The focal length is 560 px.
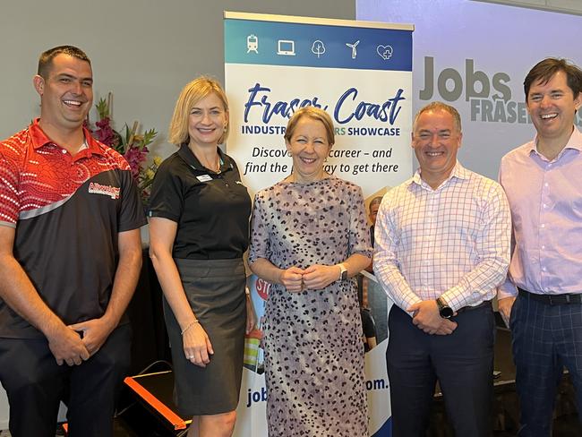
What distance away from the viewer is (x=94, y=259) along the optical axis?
6.61 feet

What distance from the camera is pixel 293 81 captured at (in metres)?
2.81

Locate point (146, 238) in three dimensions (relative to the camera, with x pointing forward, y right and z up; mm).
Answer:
(4082, -1045, -146)

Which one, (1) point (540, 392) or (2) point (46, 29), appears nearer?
(1) point (540, 392)

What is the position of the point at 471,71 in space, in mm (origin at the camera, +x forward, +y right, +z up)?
(4898, 1565, 1278)

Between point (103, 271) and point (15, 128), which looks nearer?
point (103, 271)

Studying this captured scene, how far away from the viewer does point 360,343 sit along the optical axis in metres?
2.36

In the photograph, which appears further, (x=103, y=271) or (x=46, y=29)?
(x=46, y=29)

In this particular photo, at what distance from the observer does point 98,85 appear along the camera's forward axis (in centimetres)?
399

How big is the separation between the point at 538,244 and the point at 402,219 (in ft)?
1.75

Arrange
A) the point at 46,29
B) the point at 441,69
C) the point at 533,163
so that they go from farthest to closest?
1. the point at 441,69
2. the point at 46,29
3. the point at 533,163

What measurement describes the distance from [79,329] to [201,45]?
2827 millimetres

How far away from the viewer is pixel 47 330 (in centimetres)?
187

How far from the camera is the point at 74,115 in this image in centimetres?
204

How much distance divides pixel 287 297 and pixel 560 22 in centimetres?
449

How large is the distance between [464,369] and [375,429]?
0.99m

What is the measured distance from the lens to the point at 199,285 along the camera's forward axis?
2109 millimetres

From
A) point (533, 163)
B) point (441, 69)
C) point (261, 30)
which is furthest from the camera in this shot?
point (441, 69)

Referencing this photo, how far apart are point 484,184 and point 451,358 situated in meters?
0.68

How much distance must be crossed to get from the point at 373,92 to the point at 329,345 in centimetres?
136

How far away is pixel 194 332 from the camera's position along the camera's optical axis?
6.72 feet

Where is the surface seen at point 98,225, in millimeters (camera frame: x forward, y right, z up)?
(2039, -694, -24)

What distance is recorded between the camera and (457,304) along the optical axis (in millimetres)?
2080
